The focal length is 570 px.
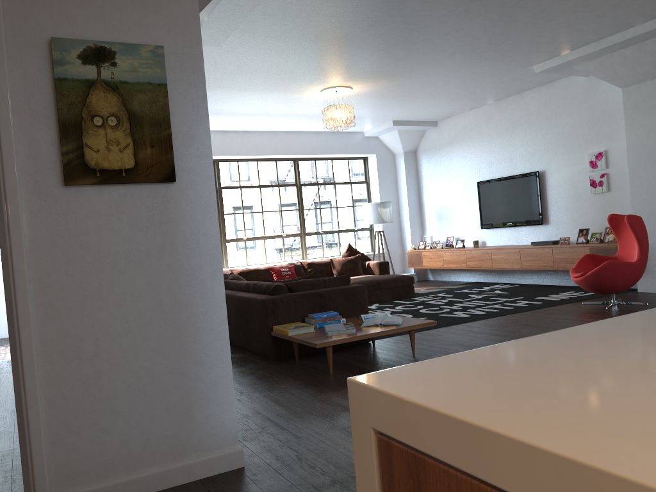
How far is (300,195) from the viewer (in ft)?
35.1

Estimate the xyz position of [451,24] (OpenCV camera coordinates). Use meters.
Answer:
(1.20, -2.16, 5.54)

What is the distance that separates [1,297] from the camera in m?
8.09

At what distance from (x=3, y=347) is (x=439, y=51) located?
641cm

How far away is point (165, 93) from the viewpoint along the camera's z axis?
8.23 feet

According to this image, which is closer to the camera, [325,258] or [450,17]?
[450,17]

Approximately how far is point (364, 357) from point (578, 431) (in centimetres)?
435

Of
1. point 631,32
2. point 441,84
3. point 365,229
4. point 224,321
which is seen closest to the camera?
point 224,321

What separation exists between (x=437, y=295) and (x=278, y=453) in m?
6.03

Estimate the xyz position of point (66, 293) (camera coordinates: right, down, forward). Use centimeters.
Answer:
(-107, 20, 233)

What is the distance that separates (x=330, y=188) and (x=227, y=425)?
8659 mm

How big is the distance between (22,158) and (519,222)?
795cm

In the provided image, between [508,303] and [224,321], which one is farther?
[508,303]

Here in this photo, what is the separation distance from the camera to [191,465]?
2533 mm

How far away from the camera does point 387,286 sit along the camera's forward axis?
8.36 meters

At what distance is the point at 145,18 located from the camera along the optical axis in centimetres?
250

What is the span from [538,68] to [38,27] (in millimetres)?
6461

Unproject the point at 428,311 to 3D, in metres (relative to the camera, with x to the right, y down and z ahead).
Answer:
(1.25, 0.80, 7.01)

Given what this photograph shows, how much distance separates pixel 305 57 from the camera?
20.2 feet

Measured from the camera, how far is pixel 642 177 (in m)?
6.93

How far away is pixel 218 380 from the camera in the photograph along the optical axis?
8.58ft

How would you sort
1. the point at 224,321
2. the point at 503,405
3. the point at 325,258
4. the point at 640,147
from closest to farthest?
the point at 503,405
the point at 224,321
the point at 640,147
the point at 325,258

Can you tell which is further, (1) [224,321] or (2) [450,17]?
(2) [450,17]
